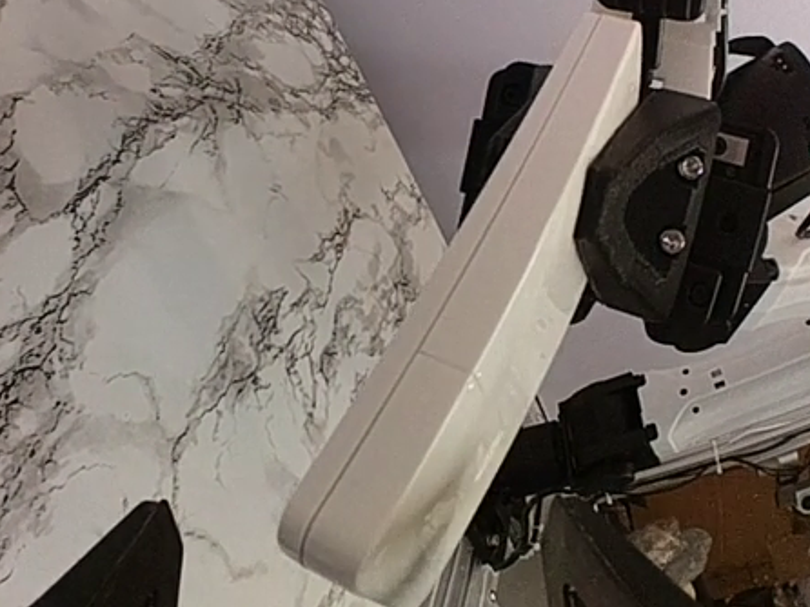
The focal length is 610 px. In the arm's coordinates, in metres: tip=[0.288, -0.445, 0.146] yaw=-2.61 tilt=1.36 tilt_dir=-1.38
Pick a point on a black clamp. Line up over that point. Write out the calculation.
Black clamp: at (671, 224)
Spot straight below the gripper: (361, 534)
Gap right in the image ≈ 0.056 m
Gap up in the image ≈ 0.079 m
Image right, in the arm's axes = (cos(yaw), sin(yaw)) = (cos(-2.61), sin(-2.61)) = (-0.862, -0.507)
Image up, in the arm's axes = (-sin(yaw), cos(yaw)) = (0.507, -0.862)
Move = gap right · image right + gap up · image up = 0.056 · (-0.862, -0.507) + 0.079 · (0.507, -0.862) = (-0.008, -0.096) m
Goal = tip + move = (0.288, -0.445) + (-0.008, -0.096) = (0.280, -0.541) m
Length of the move = √((-0.008)² + (-0.096)²) = 0.096 m
Lined up to begin with (within 0.02 m)? 0.096 ≥ 0.02, so no
